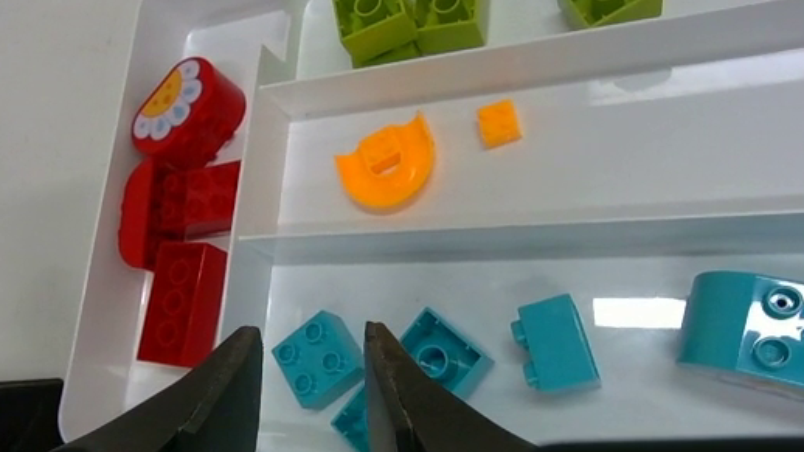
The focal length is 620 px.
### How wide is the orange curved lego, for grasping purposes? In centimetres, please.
4.7

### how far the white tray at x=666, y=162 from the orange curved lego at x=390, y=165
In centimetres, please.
11.9

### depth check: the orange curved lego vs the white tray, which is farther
orange curved lego

